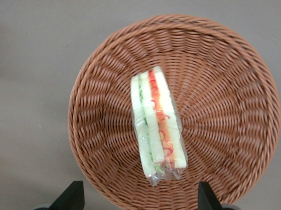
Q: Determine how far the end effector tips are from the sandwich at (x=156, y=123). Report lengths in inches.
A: Distance is 3.1 inches.
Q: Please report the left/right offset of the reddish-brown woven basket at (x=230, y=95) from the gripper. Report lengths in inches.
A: Probably 5.0 inches right.
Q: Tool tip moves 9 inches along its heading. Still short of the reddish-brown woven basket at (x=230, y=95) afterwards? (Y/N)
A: N
